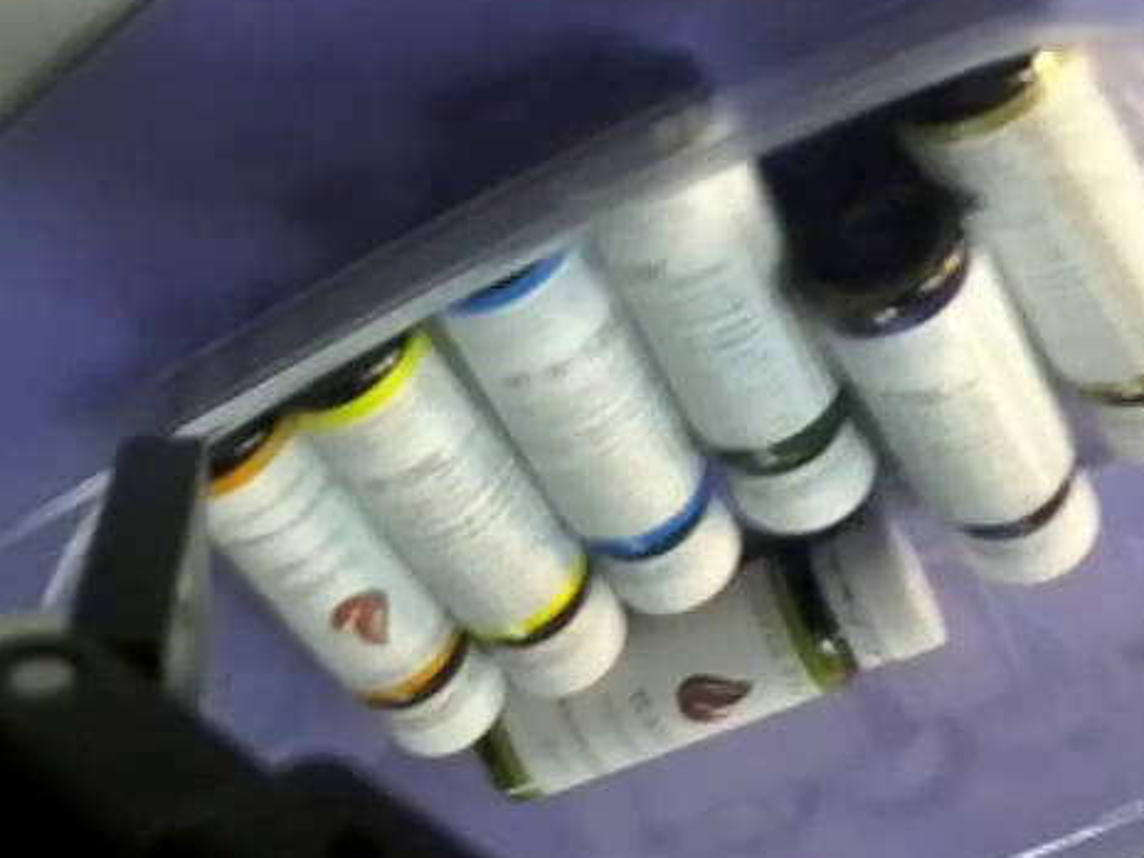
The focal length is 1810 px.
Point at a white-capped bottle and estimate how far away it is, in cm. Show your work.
Location: (565, 380)
Edge pixels: (536, 479), (668, 400)
Size in the image = √((668 - 536)² + (479 - 400)²) = 154 px
Actual size ≈ 2.3 cm
Distance = focal length · actual size / size in the image = 1810 · 2.3 / 154 = 27.0 cm
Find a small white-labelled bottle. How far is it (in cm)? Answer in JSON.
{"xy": [314, 560], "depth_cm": 27.5}
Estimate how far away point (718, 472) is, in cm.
27.5
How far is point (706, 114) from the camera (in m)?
0.24
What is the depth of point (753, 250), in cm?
23.8
